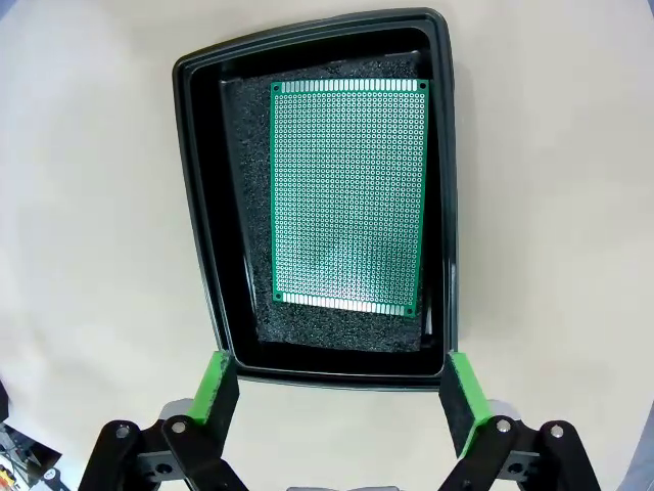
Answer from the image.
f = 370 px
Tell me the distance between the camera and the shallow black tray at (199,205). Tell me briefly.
Roughly 18.8 centimeters from the viewpoint.
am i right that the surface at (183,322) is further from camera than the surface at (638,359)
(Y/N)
Y
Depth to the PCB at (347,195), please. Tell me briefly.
Approximately 18.6 centimeters.
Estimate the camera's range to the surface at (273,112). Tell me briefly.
Around 18.2 centimeters.
